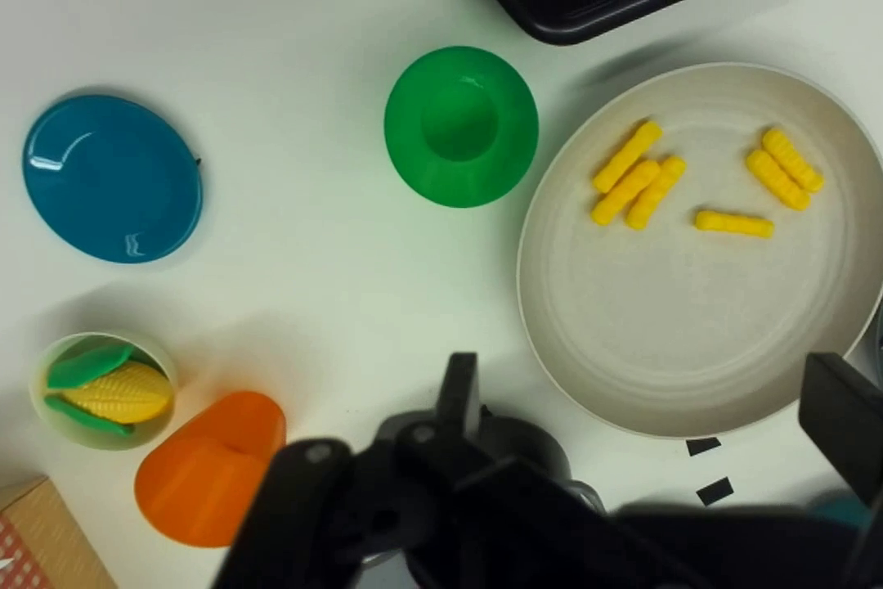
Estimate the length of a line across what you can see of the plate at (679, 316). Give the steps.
Real size ≈ 24.7 cm
Edges: (556, 383), (851, 115)
Size in pixels = sqrt((851 - 556)^2 + (383 - 115)^2) = 399 px
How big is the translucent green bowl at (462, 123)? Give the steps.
Real size ≈ 8.4 cm
Edges: (461, 47), (461, 207)
Size in pixels = 207 - 47 = 160 px
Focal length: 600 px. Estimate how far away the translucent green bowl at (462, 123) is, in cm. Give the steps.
Depth = focal length * real size / size in pixels = 600 * 8.4 / 160 = 31.5 cm
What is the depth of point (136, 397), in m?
0.36
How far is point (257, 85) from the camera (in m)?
0.35
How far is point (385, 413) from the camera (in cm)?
43.4
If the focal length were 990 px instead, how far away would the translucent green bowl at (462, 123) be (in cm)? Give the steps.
Depth = focal length * real size / size in pixels = 990 * 8.4 / 160 = 52.0 cm
